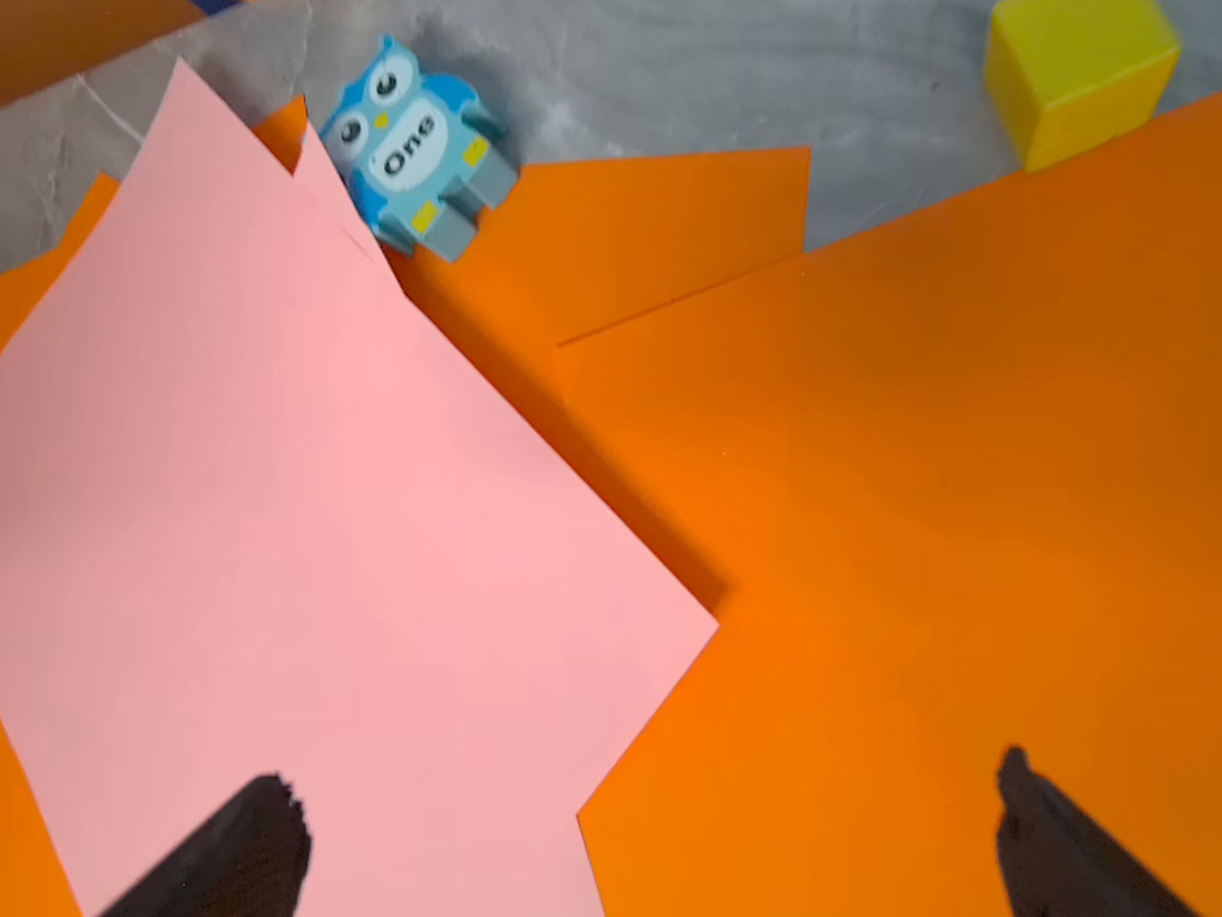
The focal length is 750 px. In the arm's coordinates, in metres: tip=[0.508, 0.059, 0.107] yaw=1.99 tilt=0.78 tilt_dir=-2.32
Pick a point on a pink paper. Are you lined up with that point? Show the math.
Pink paper: at (281, 560)
Going straight down, the gripper lands at: (797, 704)
Offset right in the image ≈ -0.170 m
Offset up in the image ≈ 0.034 m
Image right, in the arm's axes = (cos(yaw), sin(yaw)) = (cos(1.99), sin(1.99)) = (-0.407, 0.913)
Image up, in the arm's axes = (-sin(yaw), cos(yaw)) = (-0.913, -0.407)
Move = offset right × image right + offset up × image up = -0.170 × (-0.407, 0.913) + 0.034 × (-0.913, -0.407) = (0.038, -0.169) m
Goal = tip + move = (0.508, 0.059) + (0.038, -0.169) = (0.546, -0.110) m
Length of the move = √(0.038² + (-0.169)²) = 0.173 m
Lined up (within 0.02 m)? 0.173 ≥ 0.02, so no
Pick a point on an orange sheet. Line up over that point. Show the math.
Orange sheet: at (1213, 467)
Going straight down, the gripper lands at: (797, 704)
Offset right in the image ≈ 0.096 m
Offset up in the image ≈ 0.051 m
Image right, in the arm's axes = (cos(yaw), sin(yaw)) = (cos(1.99), sin(1.99)) = (-0.407, 0.913)
Image up, in the arm's axes = (-sin(yaw), cos(yaw)) = (-0.913, -0.407)
Move = offset right × image right + offset up × image up = 0.096 × (-0.407, 0.913) + 0.051 × (-0.913, -0.407) = (-0.086, 0.067) m
Goal = tip + move = (0.508, 0.059) + (-0.086, 0.067) = (0.422, 0.126) m
Length of the move = √((-0.086)² + 0.067²) = 0.109 m
Lined up already (within 0.02 m)? 0.109 ≥ 0.02, so no
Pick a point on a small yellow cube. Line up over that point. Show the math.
Small yellow cube: at (1080, 37)
Going straight down, the gripper lands at: (797, 704)
Offset right in the image ≈ 0.076 m
Offset up in the image ≈ 0.141 m
Image right, in the arm's axes = (cos(yaw), sin(yaw)) = (cos(1.99), sin(1.99)) = (-0.407, 0.913)
Image up, in the arm's axes = (-sin(yaw), cos(yaw)) = (-0.913, -0.407)
Move = offset right × image right + offset up × image up = 0.076 × (-0.407, 0.913) + 0.141 × (-0.913, -0.407) = (-0.160, 0.012) m
Goal = tip + move = (0.508, 0.059) + (-0.160, 0.012) = (0.348, 0.071) m
Length of the move = √((-0.160)² + 0.012²) = 0.160 m
Lined up already (within 0.02 m)? 0.160 ≥ 0.02, so no
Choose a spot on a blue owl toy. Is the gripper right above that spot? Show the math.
Blue owl toy: at (414, 130)
Going straight down, the gripper lands at: (797, 704)
Offset right in the image ≈ -0.117 m
Offset up in the image ≈ 0.164 m
Image right, in the arm's axes = (cos(yaw), sin(yaw)) = (cos(1.99), sin(1.99)) = (-0.407, 0.913)
Image up, in the arm's axes = (-sin(yaw), cos(yaw)) = (-0.913, -0.407)
Move = offset right × image right + offset up × image up = -0.117 × (-0.407, 0.913) + 0.164 × (-0.913, -0.407) = (-0.102, -0.174) m
Goal = tip + move = (0.508, 0.059) + (-0.102, -0.174) = (0.406, -0.115) m
Length of the move = √((-0.102)² + (-0.174)²) = 0.202 m
Lined up (within 0.02 m)? 0.202 ≥ 0.02, so no
